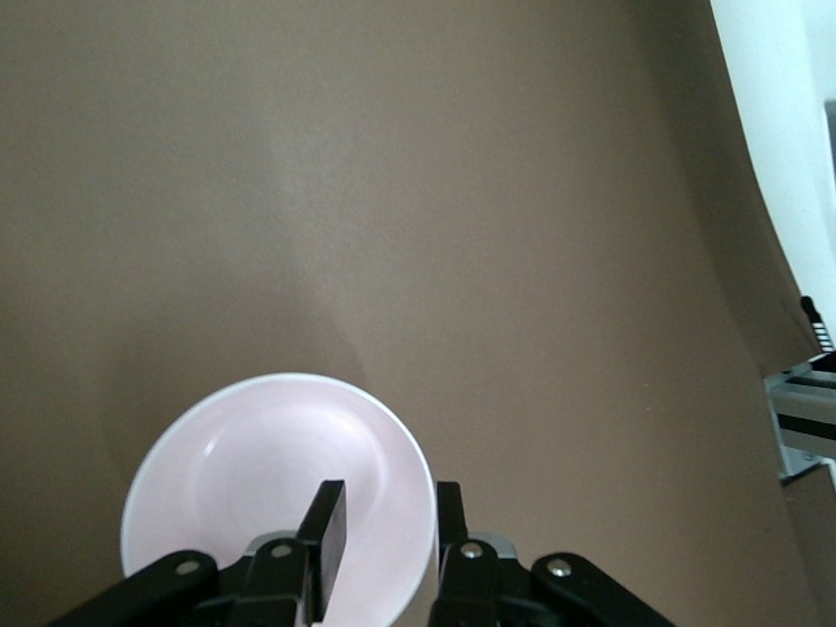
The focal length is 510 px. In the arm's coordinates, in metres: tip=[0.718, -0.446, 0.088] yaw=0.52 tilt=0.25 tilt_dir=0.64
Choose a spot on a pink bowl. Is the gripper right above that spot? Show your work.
Pink bowl: pixel (248, 477)
Where the gripper would land: (360, 441)
Gap right in the image ≈ -0.052 m
Gap up in the image ≈ -0.012 m
Image right, in the arm's axes = (cos(yaw), sin(yaw)) = (cos(0.52), sin(0.52)) = (0.868, 0.497)
Image up, in the arm's axes = (-sin(yaw), cos(yaw)) = (-0.497, 0.868)
Move = gap right * image right + gap up * image up = -0.052 * (0.868, 0.497) + (-0.012) * (-0.497, 0.868) = (-0.039, -0.036) m
Goal = tip + move = (0.718, -0.446) + (-0.039, -0.036) = (0.679, -0.482) m
Length of the move = sqrt((-0.039)^2 + (-0.036)^2) = 0.053 m
Lined up (within 0.02 m)? 0.053 >= 0.02, so no
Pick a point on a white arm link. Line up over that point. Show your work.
White arm link: pixel (784, 144)
Where the gripper would land: (360, 441)
Gap right in the image ≈ 0.290 m
Gap up in the image ≈ 0.162 m
Image right, in the arm's axes = (cos(yaw), sin(yaw)) = (cos(0.52), sin(0.52)) = (0.868, 0.497)
Image up, in the arm's axes = (-sin(yaw), cos(yaw)) = (-0.497, 0.868)
Move = gap right * image right + gap up * image up = 0.290 * (0.868, 0.497) + 0.162 * (-0.497, 0.868) = (0.171, 0.285) m
Goal = tip + move = (0.718, -0.446) + (0.171, 0.285) = (0.889, -0.161) m
Length of the move = sqrt(0.171^2 + 0.285^2) = 0.332 m
Lined up before the move (within 0.02 m)? 0.332 >= 0.02, so no
